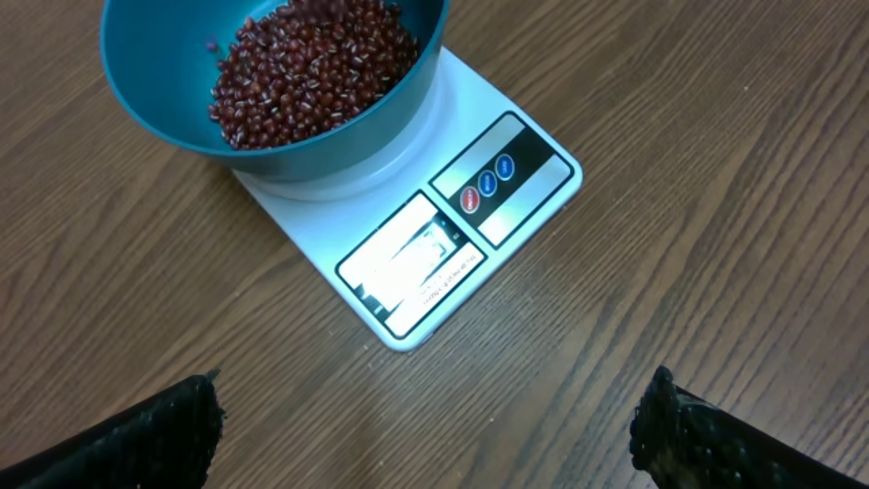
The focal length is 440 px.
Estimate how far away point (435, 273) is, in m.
0.24
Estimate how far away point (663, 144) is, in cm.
27.2
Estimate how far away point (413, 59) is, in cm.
24.3
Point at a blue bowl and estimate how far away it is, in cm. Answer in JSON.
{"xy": [155, 31], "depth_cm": 22.7}
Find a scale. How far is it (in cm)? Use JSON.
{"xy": [412, 223], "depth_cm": 25.1}
